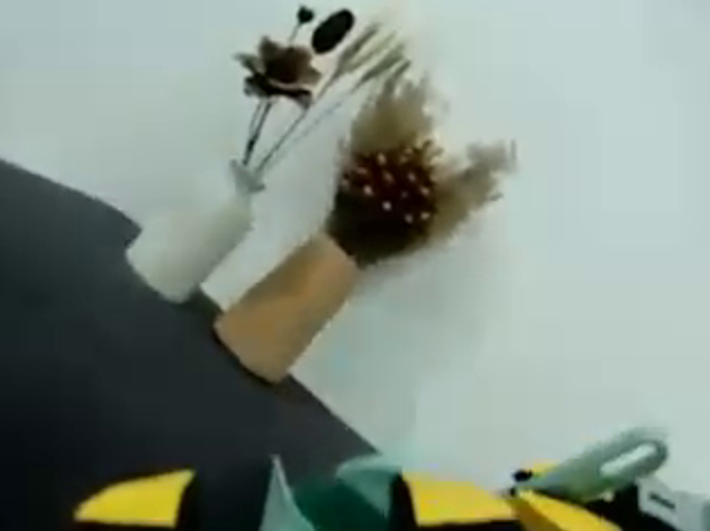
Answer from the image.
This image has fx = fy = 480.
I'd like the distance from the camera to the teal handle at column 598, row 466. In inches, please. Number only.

6.3

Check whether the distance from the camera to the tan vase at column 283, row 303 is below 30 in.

yep

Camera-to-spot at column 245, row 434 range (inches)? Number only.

11.3

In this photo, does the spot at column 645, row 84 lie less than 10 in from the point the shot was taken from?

nope

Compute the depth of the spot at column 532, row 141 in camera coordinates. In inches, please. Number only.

24.1

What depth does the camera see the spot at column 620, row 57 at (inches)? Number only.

24.9

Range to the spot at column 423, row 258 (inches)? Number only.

23.4

